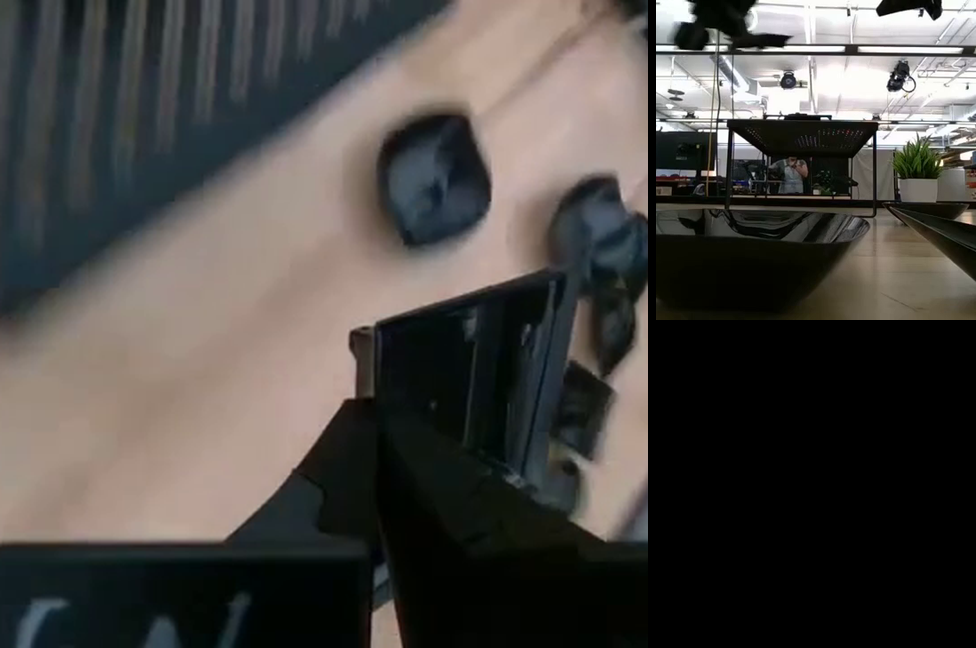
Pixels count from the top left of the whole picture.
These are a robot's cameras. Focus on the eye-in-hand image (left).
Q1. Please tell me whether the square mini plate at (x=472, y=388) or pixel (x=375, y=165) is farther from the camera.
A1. pixel (x=375, y=165)

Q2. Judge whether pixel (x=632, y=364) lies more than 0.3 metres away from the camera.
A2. yes

